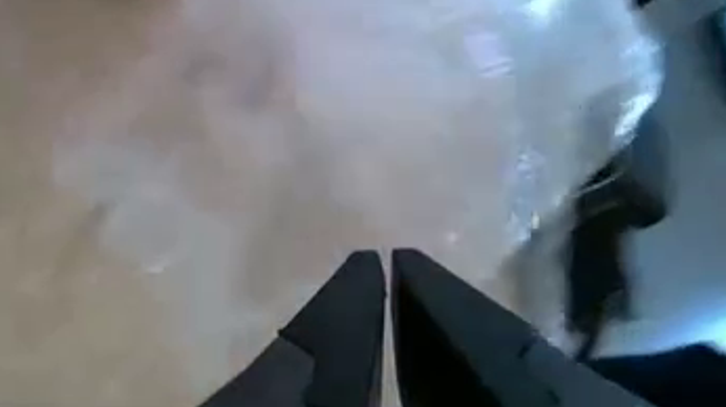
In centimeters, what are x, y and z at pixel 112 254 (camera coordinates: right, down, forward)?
(-6.4, 1.3, 16.8)

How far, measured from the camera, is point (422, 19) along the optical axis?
0.977 feet

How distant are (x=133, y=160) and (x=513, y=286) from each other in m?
0.14

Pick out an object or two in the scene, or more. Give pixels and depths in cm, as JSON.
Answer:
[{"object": "bubble wrap", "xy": [464, 51], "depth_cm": 30.8}]

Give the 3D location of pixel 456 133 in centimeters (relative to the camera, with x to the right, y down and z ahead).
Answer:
(3.7, -2.9, 27.8)

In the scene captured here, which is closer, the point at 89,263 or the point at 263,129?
the point at 89,263

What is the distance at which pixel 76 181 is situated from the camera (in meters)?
0.17

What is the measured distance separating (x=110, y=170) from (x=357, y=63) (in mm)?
114

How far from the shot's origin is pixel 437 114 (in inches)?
10.86

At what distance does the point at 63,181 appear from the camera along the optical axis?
0.551 feet

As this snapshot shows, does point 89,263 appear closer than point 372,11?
Yes

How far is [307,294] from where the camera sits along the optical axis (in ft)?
0.66

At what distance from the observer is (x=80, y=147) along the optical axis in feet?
0.57

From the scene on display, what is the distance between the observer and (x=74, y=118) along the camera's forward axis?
0.579 feet

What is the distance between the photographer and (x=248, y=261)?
7.61 inches

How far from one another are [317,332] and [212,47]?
0.16 meters

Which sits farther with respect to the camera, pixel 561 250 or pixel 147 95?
pixel 561 250

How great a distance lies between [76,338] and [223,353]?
0.04 metres
